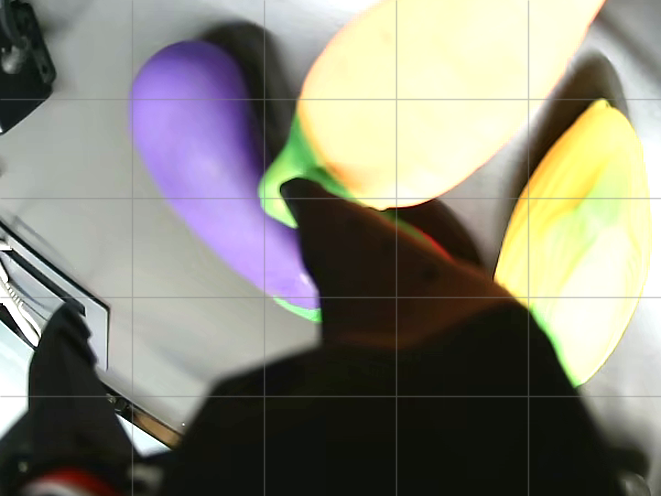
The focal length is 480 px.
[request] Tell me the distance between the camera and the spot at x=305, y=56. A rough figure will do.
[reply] 15cm.
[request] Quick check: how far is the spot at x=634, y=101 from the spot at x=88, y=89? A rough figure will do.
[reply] 22cm.
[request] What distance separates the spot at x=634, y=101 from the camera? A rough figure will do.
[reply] 11cm.
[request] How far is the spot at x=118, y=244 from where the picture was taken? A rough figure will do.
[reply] 27cm.
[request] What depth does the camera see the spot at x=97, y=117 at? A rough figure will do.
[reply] 20cm.
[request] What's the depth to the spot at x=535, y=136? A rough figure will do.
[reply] 14cm.
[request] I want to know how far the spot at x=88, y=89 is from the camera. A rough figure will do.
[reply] 19cm.
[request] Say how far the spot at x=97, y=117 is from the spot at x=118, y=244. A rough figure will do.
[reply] 9cm.
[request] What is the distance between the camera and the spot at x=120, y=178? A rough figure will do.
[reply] 23cm.
